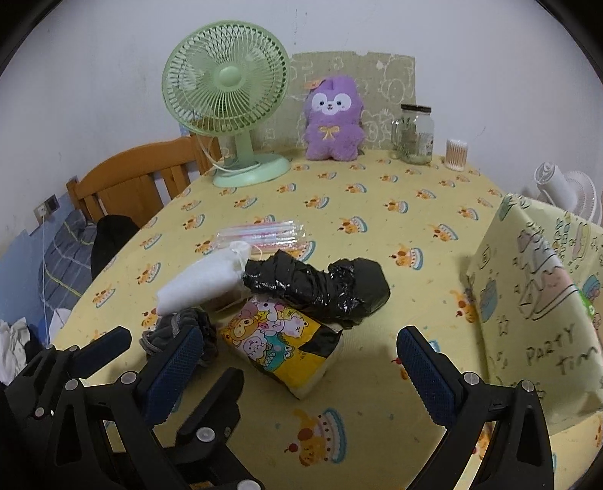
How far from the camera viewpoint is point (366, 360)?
146 mm

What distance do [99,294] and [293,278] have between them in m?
0.28

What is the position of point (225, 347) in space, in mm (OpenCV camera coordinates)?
(-59, 79, 164)

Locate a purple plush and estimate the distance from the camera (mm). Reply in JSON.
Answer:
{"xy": [333, 116], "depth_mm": 461}

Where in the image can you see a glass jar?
(414, 134)

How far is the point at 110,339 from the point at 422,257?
28.7cm

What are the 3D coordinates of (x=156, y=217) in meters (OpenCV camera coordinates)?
(-0.274, -0.056, 0.384)

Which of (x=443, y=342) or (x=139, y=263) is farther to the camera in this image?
(x=139, y=263)

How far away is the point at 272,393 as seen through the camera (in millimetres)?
132

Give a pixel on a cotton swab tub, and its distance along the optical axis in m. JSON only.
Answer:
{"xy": [456, 155], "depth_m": 0.432}

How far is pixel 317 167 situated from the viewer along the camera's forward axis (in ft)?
1.58

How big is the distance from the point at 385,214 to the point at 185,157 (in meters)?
0.62

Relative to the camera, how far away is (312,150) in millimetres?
515

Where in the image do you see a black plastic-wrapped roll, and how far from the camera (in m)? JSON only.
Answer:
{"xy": [320, 288], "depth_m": 0.155}

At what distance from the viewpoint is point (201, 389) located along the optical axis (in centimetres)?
13.5

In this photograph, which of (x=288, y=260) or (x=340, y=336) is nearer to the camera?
(x=340, y=336)

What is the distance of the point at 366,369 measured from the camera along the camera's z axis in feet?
0.46

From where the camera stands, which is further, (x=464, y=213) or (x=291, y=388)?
(x=464, y=213)

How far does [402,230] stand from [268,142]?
0.49 m

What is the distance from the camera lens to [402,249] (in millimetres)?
239

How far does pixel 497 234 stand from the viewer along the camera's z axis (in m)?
0.13

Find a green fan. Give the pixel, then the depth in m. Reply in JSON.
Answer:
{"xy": [229, 105], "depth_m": 0.319}

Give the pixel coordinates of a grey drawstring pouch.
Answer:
(176,327)
